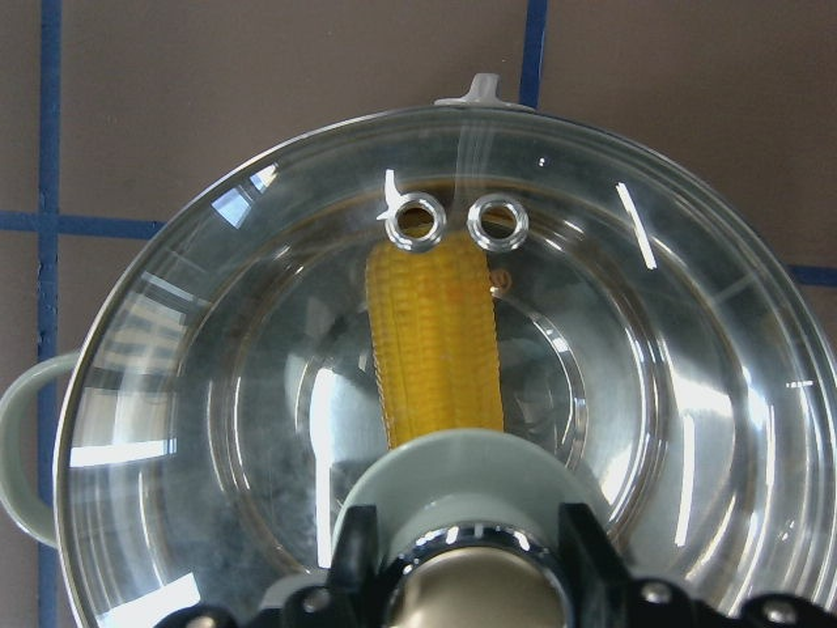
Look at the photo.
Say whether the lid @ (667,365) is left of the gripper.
No
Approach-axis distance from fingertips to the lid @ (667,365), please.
0.087 meters
